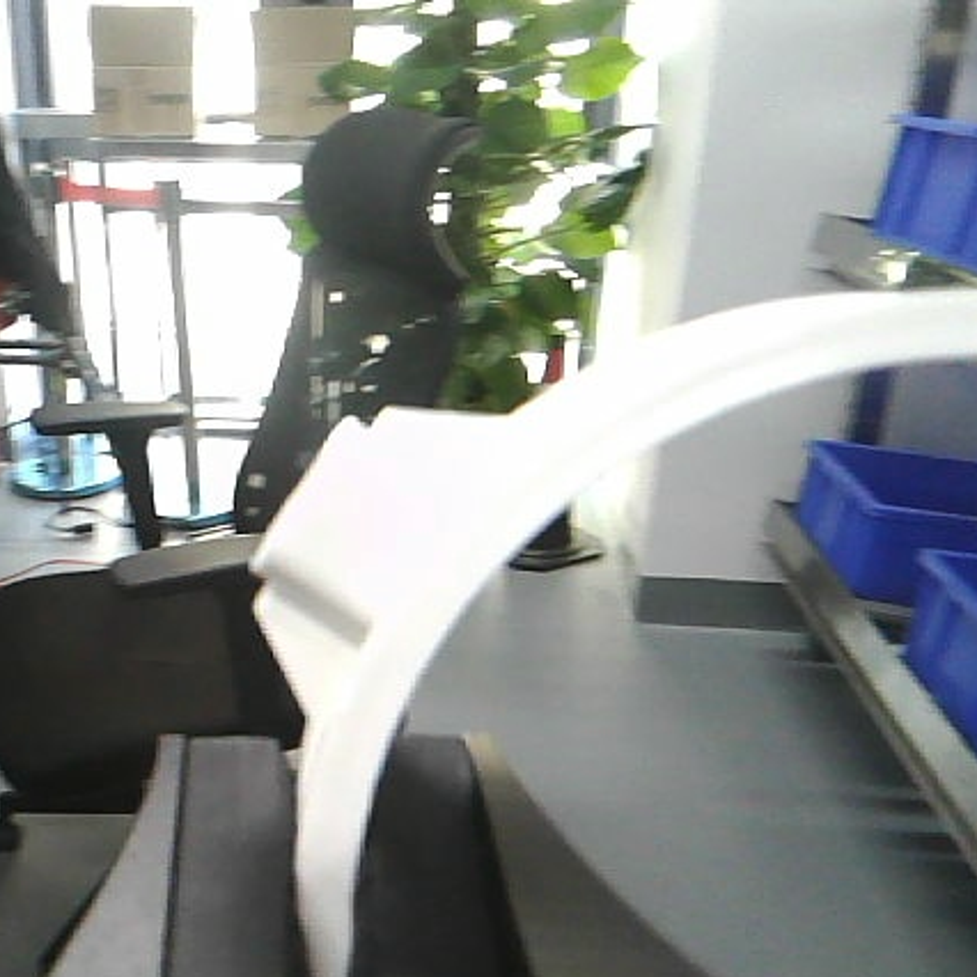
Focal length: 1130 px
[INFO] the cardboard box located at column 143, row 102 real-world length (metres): 0.22
